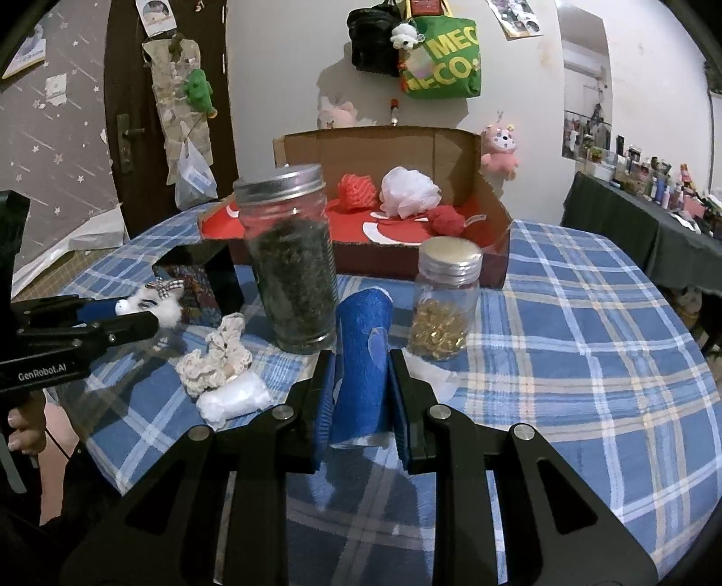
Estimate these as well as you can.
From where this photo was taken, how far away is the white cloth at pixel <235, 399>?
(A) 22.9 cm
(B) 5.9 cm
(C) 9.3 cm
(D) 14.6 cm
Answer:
D
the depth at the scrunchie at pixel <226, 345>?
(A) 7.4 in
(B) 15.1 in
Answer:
A
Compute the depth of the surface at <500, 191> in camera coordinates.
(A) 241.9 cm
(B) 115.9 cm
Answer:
B
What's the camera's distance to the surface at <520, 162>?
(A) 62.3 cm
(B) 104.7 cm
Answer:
B
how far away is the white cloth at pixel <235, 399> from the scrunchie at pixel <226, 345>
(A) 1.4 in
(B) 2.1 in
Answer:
B
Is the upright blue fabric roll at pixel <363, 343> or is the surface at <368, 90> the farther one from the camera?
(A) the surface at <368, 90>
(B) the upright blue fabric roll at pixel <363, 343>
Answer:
A
